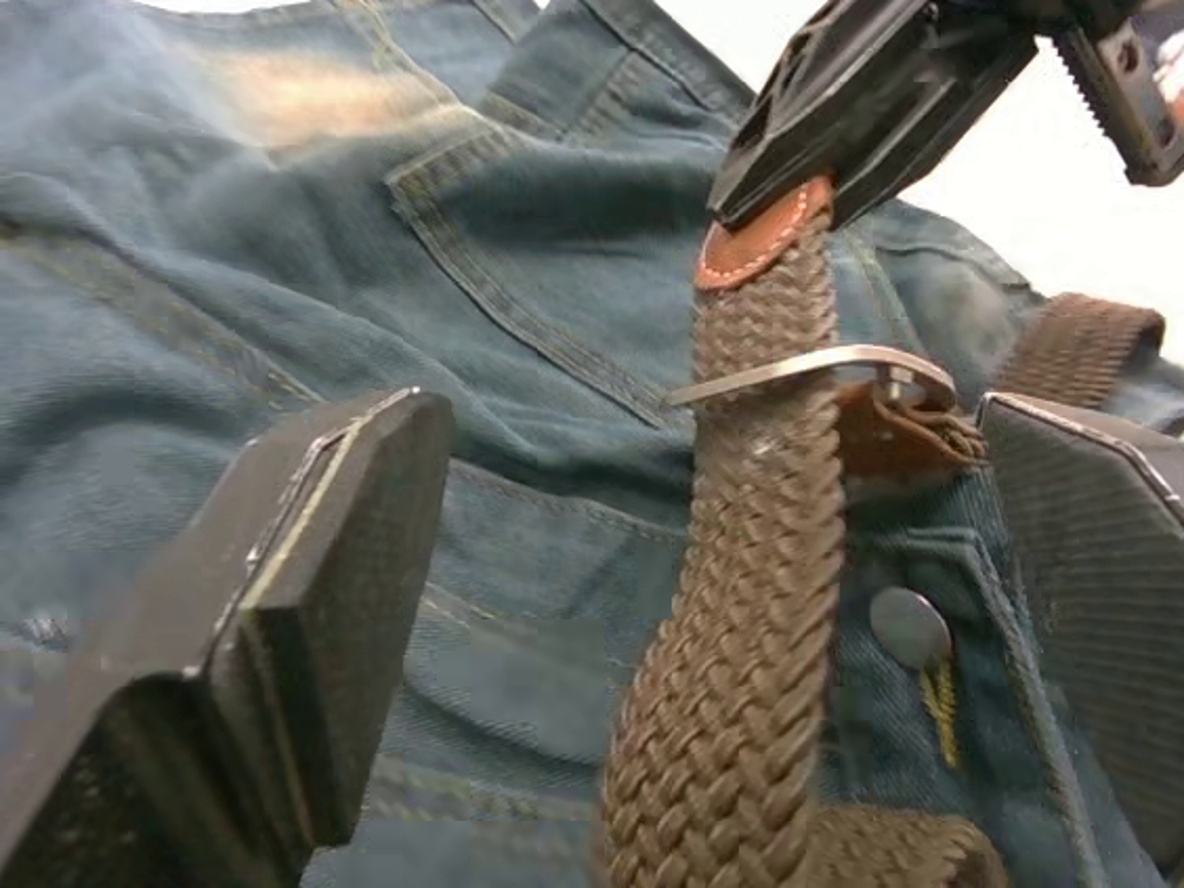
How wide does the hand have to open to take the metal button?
0.017 m
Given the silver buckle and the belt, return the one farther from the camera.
the silver buckle
